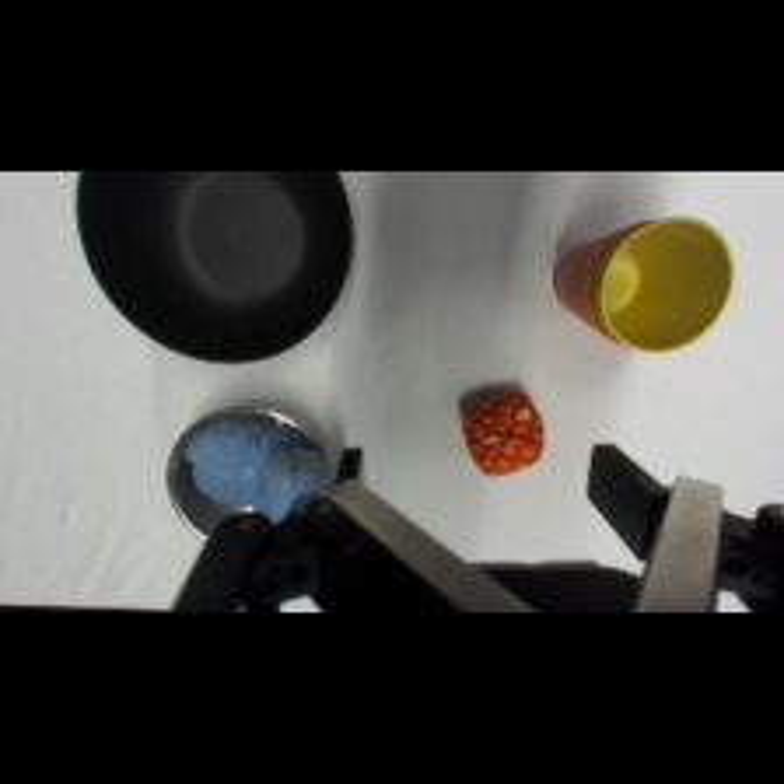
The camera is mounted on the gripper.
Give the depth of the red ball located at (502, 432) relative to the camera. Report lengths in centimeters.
32.4 centimeters
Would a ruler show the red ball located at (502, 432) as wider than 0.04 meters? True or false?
True
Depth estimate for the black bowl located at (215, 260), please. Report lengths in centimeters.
33.3 centimeters
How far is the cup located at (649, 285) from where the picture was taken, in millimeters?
314 millimeters
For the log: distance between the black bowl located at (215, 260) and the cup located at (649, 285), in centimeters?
33.1 centimeters
